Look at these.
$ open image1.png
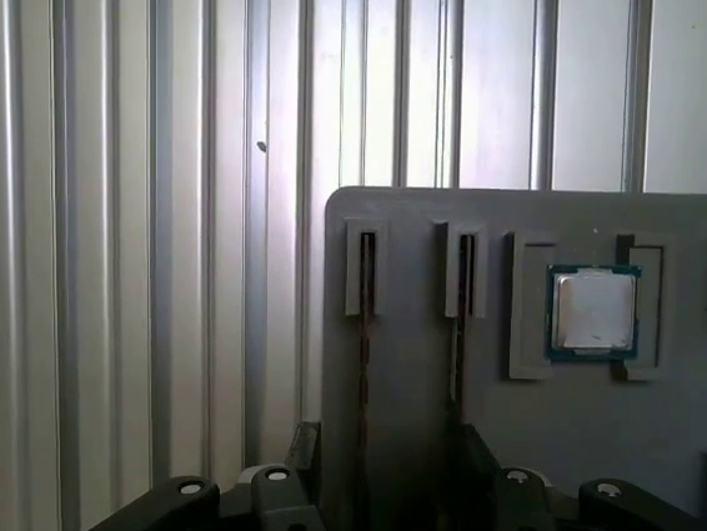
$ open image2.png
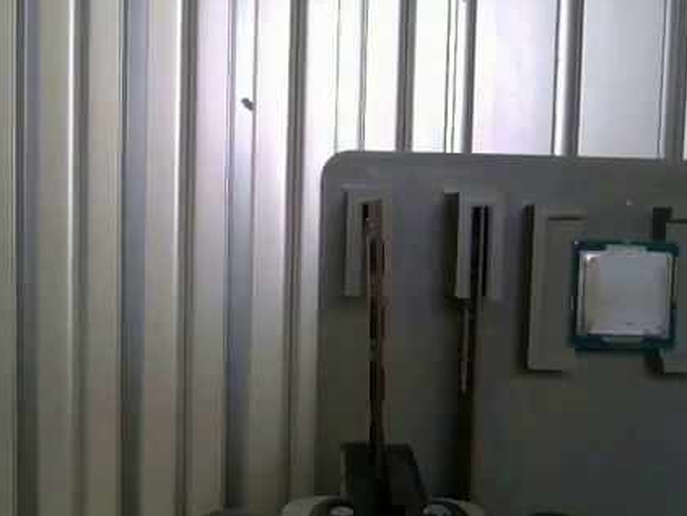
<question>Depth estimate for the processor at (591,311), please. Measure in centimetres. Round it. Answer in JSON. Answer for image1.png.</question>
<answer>{"result_cm": 19}</answer>
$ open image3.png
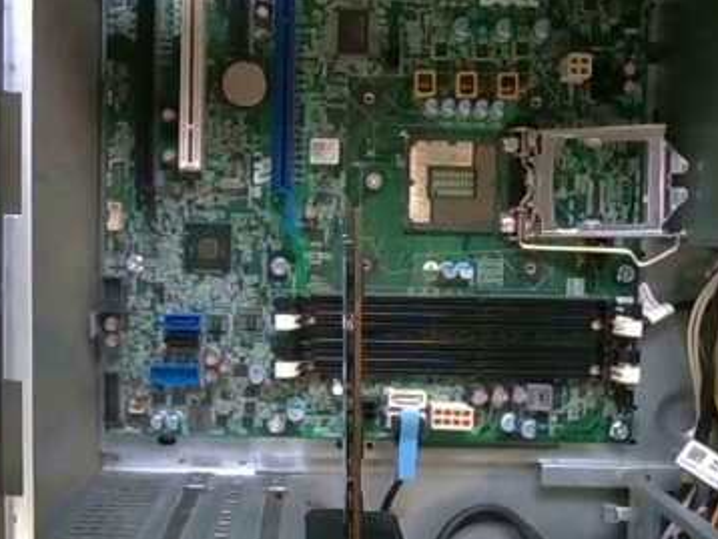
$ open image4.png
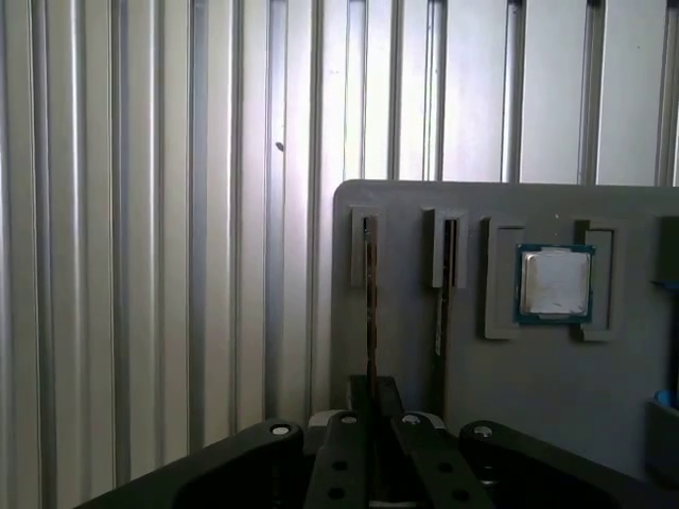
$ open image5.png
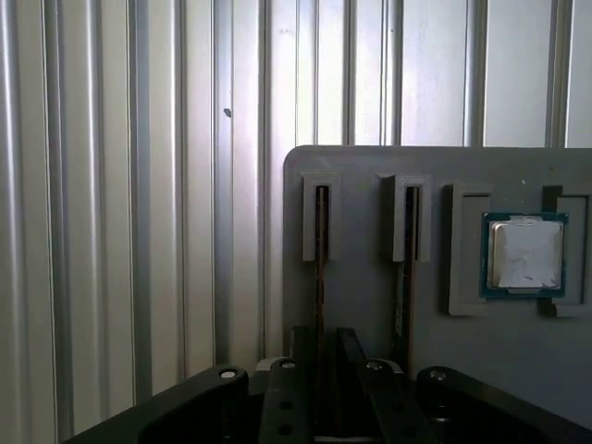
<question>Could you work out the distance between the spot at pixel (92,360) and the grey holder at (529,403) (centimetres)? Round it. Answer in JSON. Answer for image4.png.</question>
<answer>{"result_cm": 23}</answer>
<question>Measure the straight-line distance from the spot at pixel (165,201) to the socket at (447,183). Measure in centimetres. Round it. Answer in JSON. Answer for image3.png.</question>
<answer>{"result_cm": 13}</answer>
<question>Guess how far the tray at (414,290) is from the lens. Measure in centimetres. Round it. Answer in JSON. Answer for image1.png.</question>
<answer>{"result_cm": 20}</answer>
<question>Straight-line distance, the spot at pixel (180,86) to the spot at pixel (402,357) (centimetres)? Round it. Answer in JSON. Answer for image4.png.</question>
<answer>{"result_cm": 18}</answer>
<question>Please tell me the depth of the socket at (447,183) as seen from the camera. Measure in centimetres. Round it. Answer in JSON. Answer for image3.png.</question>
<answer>{"result_cm": 36}</answer>
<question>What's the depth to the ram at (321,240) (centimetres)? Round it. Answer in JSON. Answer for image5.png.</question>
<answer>{"result_cm": 16}</answer>
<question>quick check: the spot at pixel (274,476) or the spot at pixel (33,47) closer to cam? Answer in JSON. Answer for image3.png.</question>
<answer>{"result": "spot at pixel (33,47)"}</answer>
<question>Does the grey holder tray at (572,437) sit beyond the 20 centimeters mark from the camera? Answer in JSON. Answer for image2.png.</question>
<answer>{"result": true}</answer>
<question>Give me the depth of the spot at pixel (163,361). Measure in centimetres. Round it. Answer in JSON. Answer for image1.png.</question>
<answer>{"result_cm": 21}</answer>
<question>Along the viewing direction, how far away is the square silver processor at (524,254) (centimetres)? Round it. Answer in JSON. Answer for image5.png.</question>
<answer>{"result_cm": 16}</answer>
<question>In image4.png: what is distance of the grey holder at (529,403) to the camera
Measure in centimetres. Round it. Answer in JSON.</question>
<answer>{"result_cm": 21}</answer>
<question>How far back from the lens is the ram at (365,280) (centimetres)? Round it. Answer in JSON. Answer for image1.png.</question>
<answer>{"result_cm": 19}</answer>
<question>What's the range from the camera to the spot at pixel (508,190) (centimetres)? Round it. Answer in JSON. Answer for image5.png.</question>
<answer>{"result_cm": 17}</answer>
